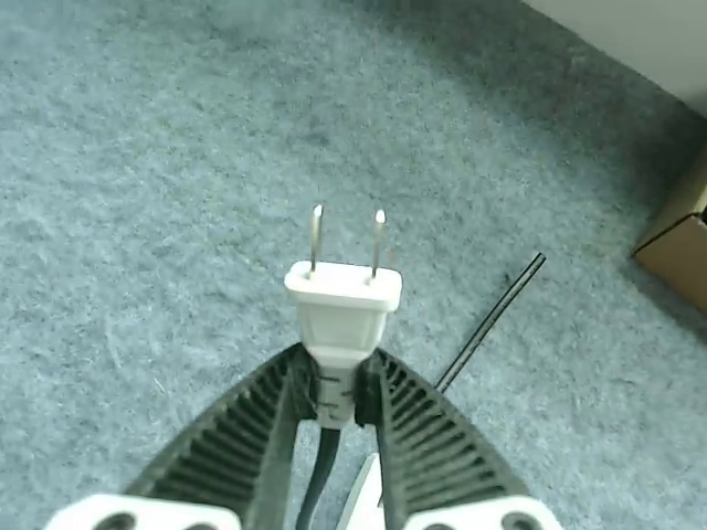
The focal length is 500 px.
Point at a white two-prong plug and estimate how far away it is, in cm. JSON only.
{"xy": [345, 300], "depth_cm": 10.2}
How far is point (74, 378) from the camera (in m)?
0.218
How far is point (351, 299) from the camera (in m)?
0.101
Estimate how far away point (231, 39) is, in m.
0.313
